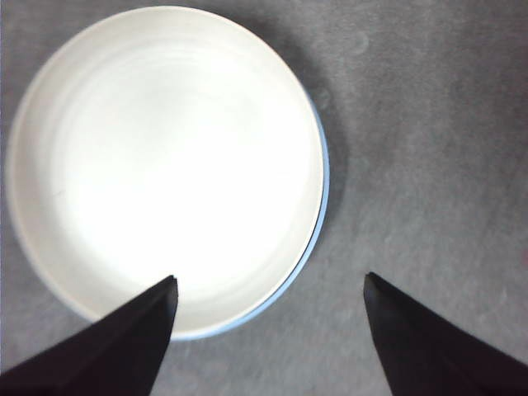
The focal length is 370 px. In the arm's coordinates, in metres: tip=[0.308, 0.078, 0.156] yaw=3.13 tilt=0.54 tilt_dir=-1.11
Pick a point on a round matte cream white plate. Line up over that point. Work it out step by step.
Round matte cream white plate: pixel (167, 154)
Spot straight below the gripper: (320, 261)
Error right in the image ≈ -0.106 m
Error up in the image ≈ 0.073 m
Image right, in the arm's axes = (cos(yaw), sin(yaw)) = (cos(3.13), sin(3.13)) = (-1.000, 0.012)
Image up, in the arm's axes = (-sin(yaw), cos(yaw)) = (-0.012, -1.000)
Move = error right · image right + error up · image up = -0.106 · (-1.000, 0.012) + 0.073 · (-0.012, -1.000) = (0.105, -0.074) m
New position = tip + move = (0.308, 0.078) + (0.105, -0.074) = (0.413, 0.004) m
Length of the move = √(0.105² + (-0.074)²) = 0.128 m
Lined up before moving (within 0.02 m)? 0.128 ≥ 0.02, so no
